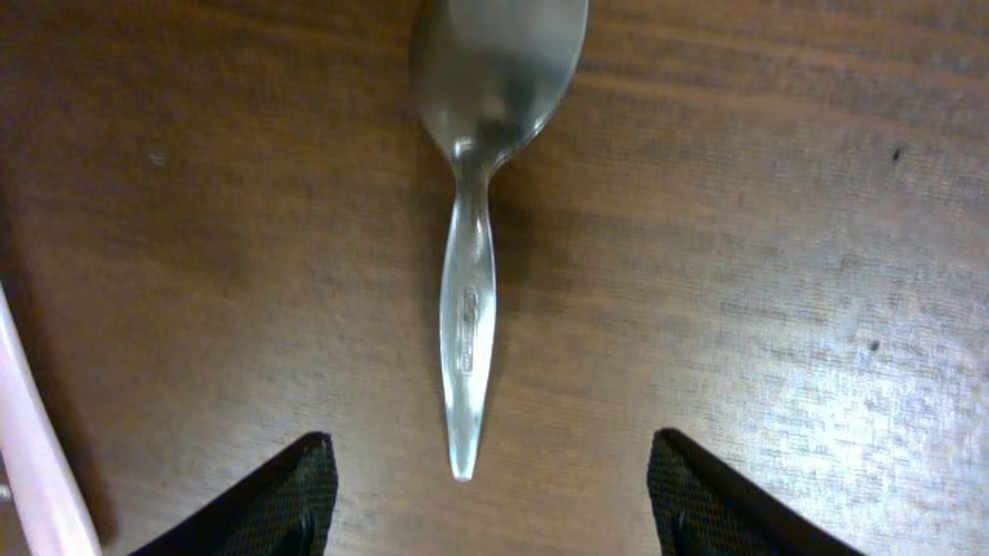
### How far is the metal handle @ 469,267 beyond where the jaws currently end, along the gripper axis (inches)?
0.9 inches

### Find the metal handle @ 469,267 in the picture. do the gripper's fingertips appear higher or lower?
Lower

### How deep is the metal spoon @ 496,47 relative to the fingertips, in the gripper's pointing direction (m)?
0.017 meters

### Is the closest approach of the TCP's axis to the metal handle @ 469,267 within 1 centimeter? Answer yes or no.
No

